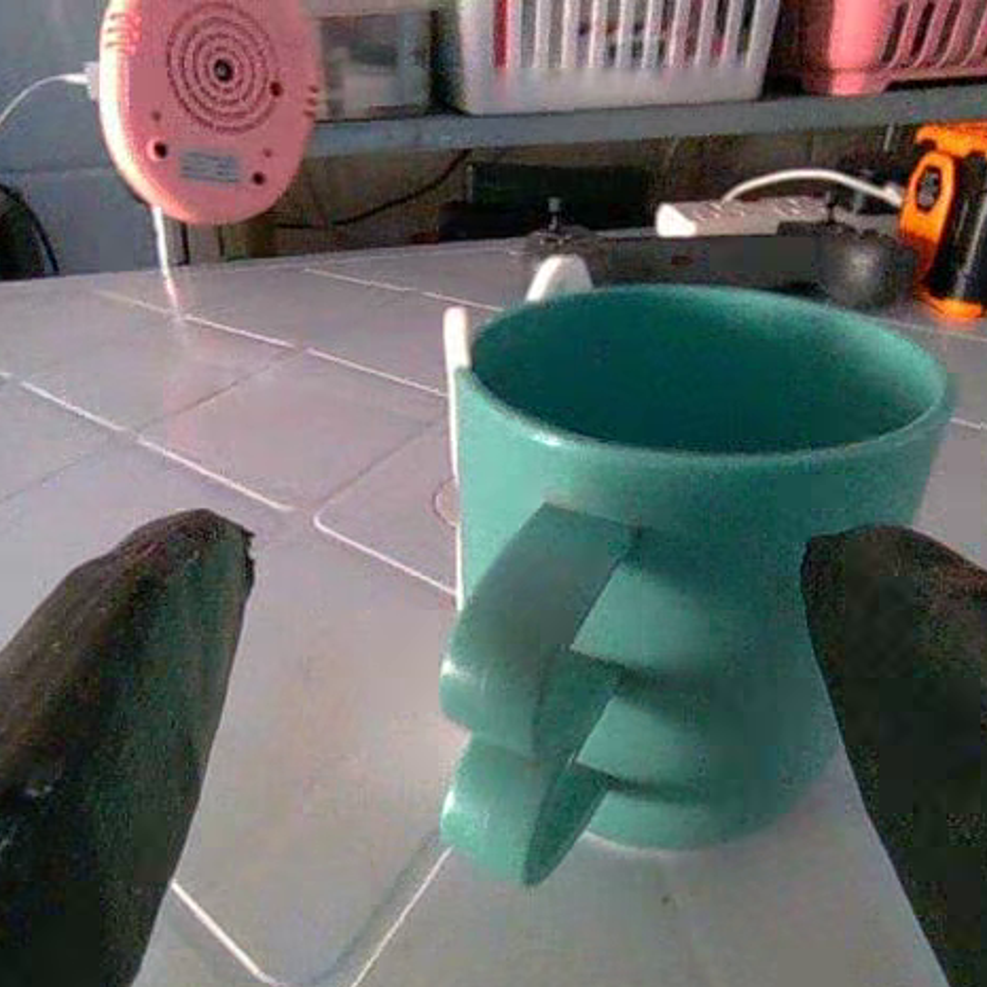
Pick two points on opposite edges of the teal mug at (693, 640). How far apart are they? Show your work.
True size ~ 11.6 cm
Endpoints: (689, 845), (702, 289)
Size in pixels = sqrt((702 - 689)**2 + (845 - 289)**2) = 556 px
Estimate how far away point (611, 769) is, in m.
0.16
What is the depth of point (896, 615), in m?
0.08
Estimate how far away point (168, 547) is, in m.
0.08
